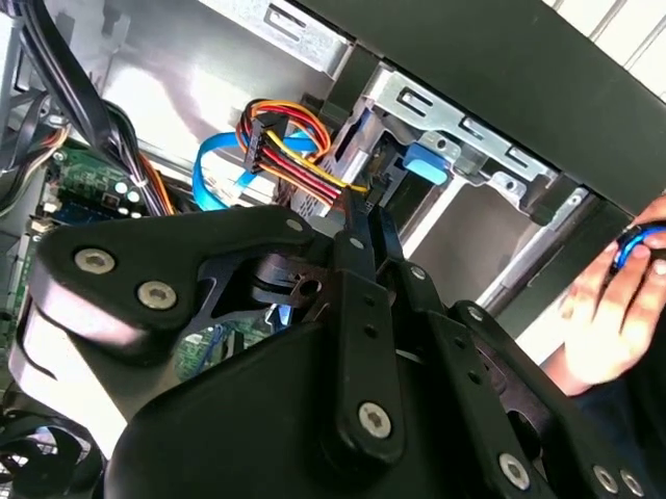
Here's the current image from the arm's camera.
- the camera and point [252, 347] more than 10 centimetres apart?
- no
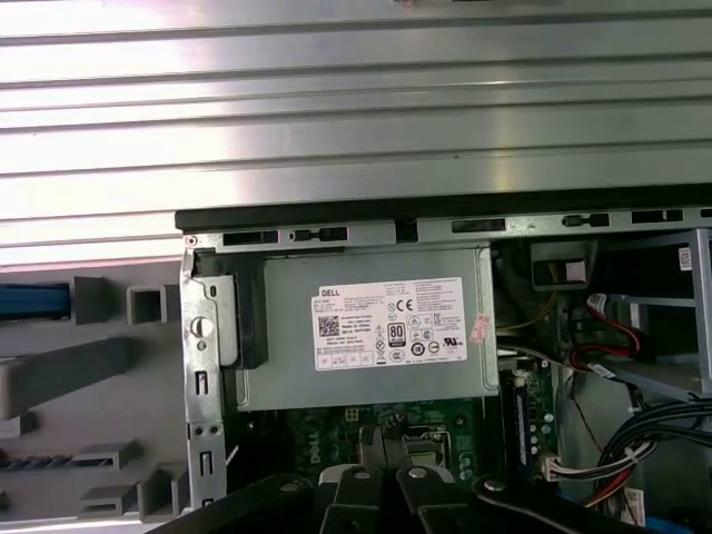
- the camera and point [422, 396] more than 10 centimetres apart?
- yes
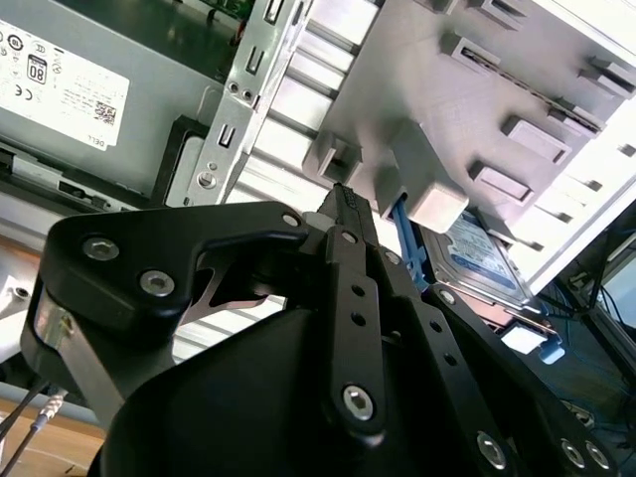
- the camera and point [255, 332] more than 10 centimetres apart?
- no
